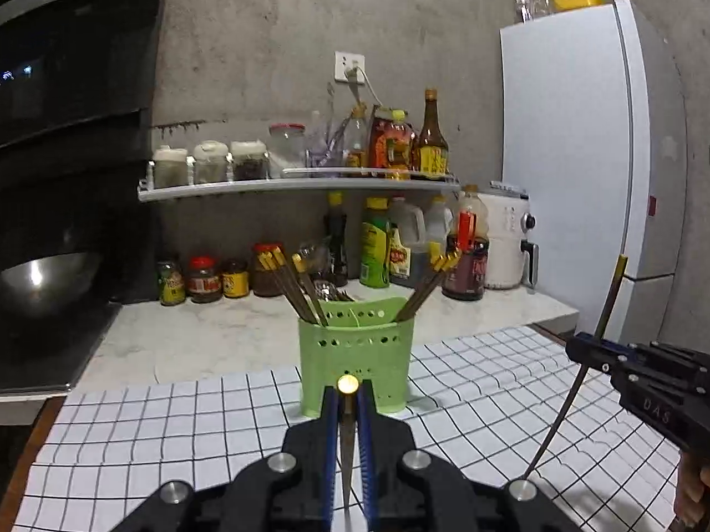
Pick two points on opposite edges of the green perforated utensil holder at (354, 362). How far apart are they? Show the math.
Actual span ≈ 13.4 cm
Edge pixels: (300, 358), (410, 353)
Span in pixels = √((410 - 300)² + (358 - 353)²) = 110 px
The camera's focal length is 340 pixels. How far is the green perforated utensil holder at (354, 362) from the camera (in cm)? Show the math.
Distance = focal length · actual span / span in pixels = 340 · 13.4 / 110 = 41.4 cm
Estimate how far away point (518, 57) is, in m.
0.79
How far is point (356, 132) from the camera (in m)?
0.77
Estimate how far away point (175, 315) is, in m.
0.73
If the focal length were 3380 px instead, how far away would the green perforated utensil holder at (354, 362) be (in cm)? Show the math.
Distance = focal length · actual span / span in pixels = 3380 · 13.4 / 110 = 411.7 cm
